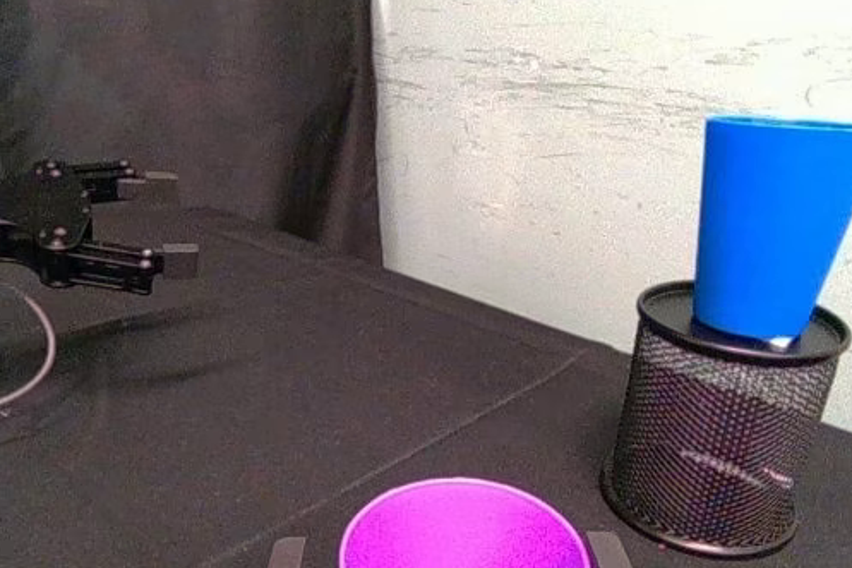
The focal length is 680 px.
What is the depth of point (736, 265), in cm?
26.2
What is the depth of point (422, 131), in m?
0.960
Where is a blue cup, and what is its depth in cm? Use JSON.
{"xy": [784, 181], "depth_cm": 24.0}
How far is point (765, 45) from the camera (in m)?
0.607
